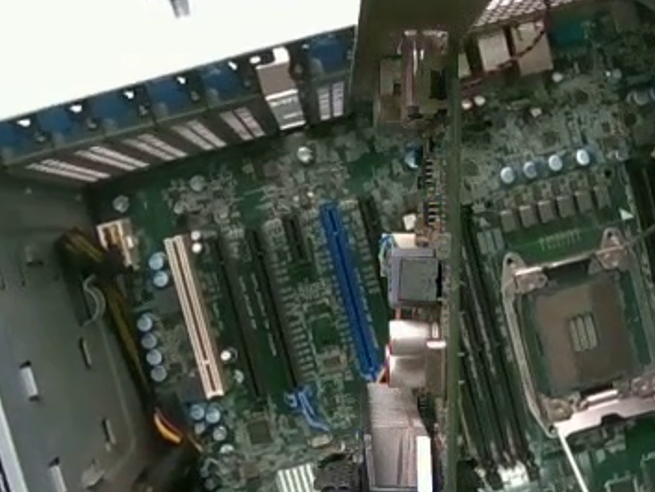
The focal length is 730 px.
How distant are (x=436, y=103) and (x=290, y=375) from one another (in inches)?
10.66

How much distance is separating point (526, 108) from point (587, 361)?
0.456ft

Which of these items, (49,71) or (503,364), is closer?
(49,71)

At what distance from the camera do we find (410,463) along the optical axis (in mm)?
124

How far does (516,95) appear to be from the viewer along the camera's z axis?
0.39 metres

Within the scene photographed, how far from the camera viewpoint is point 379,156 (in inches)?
15.29

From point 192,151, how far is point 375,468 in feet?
0.89

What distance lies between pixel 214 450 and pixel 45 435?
0.13 metres

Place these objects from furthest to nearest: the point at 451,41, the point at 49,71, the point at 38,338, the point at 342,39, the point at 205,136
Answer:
1. the point at 205,136
2. the point at 38,338
3. the point at 342,39
4. the point at 49,71
5. the point at 451,41

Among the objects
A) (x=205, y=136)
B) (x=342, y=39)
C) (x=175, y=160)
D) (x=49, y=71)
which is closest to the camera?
(x=49, y=71)

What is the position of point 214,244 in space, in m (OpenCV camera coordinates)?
(-0.058, -0.001, 0.381)

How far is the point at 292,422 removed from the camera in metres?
0.39

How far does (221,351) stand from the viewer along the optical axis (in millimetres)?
388

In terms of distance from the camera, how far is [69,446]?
293mm

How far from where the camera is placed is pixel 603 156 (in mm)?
386

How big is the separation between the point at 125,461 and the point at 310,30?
220 millimetres

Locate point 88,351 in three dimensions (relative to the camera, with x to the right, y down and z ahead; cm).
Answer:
(-11.0, 4.9, 34.0)

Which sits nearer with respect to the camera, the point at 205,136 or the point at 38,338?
the point at 38,338

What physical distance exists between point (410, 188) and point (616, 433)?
0.17 metres

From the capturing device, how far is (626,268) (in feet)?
1.26

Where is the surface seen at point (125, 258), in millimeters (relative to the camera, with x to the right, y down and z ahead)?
(-100, 7, 367)

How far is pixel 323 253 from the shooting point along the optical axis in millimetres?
389
